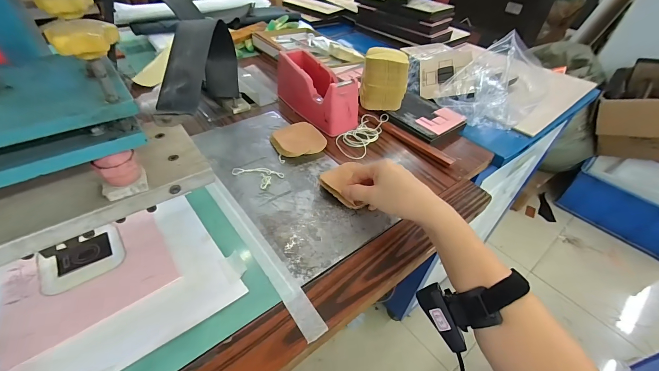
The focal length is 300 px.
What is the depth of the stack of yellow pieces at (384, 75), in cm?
58.6
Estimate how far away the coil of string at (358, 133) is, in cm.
55.6
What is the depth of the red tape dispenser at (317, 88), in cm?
58.4
